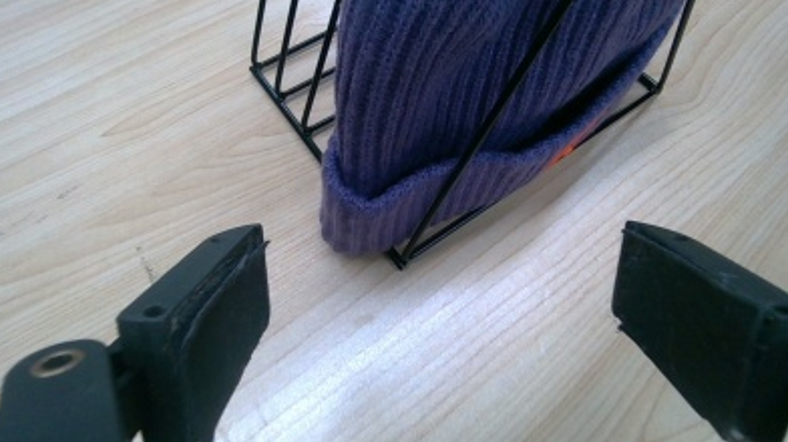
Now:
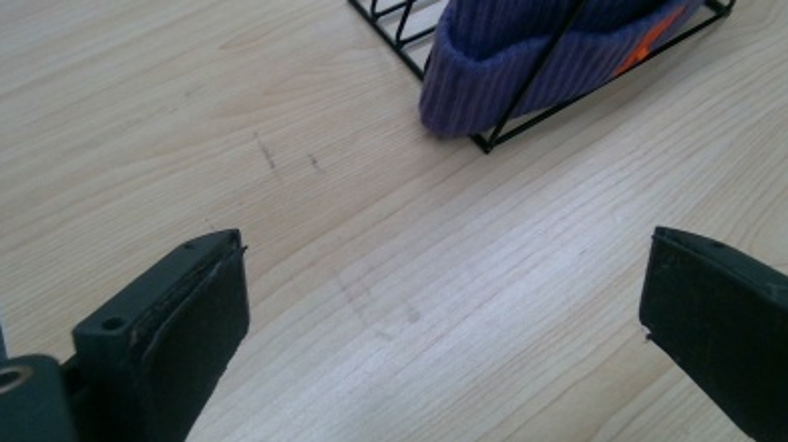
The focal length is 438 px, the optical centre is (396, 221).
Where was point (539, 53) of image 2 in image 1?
[444, 180]
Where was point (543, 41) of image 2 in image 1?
[448, 167]
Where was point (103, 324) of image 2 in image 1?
on the gripper
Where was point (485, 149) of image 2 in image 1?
[398, 265]
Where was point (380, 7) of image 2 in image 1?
[286, 84]
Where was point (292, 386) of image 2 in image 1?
out of view
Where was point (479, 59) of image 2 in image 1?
[371, 196]
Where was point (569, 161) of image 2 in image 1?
[492, 275]
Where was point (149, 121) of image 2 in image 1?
[12, 233]
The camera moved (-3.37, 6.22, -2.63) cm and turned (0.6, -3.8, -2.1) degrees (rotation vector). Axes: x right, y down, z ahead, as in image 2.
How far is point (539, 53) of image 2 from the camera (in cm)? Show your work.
Match in image 1: (444, 180)
Lens distortion: small
Without the rotation = (444, 180) rotated by (-0.6, 3.8, 2.1) degrees = (475, 187)
Shift in y = 187 - 53 = 134 px
Pixels from centre = 187 - 221 = -34 px
Depth = (focal length × move down - pixels from centre × move ahead) / shift = (438 × 6.22 - (-34) × (-2.63)) / 134 = (2724.36 - 89.42) / 134 = 2634.94 / 134 = 19.7 cm
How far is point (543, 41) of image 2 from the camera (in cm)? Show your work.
Match in image 1: (448, 167)
Lens distortion: small
Without the rotation = (448, 167) rotated by (-0.6, 3.8, 2.1) degrees = (480, 174)
Shift in y = 174 - 41 = 133 px
Pixels from centre = 174 - 221 = -47 px
Depth = (focal length × move down - pixels from centre × move ahead) / shift = (438 × 6.22 - (-47) × (-2.63)) / 133 = (2724.36 - 123.61) / 133 = 2600.75 / 133 = 19.6 cm
